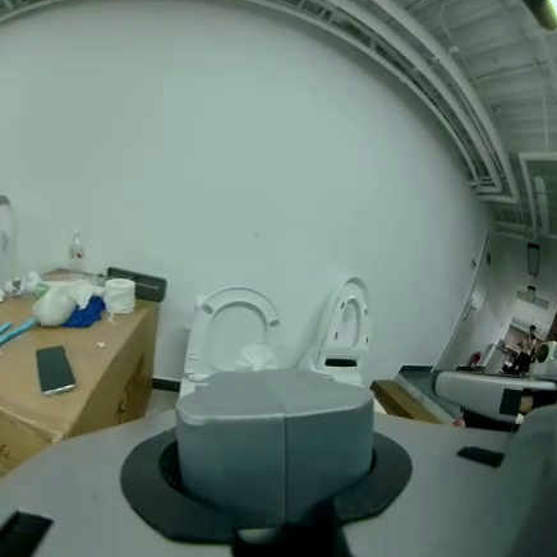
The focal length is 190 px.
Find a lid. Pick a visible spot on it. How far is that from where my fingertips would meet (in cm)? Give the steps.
Where the fingertips would meet: at (278, 393), depth ≈ 11.0 cm
Lid: at (235, 318), depth ≈ 74.3 cm
Forward = object depth - fingertip depth = 74.3 - 11.0 = 63.3 cm
Right of the fingertips ≈ -12.5 cm
Down from the fingertips ≈ 0.2 cm
Distance = √(forward² + right² + down²) = √(63.3² + (-12.5)² + 0.2²) = 64.5 cm
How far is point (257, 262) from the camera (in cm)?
98.1
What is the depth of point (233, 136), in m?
0.741
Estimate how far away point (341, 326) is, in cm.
111.4
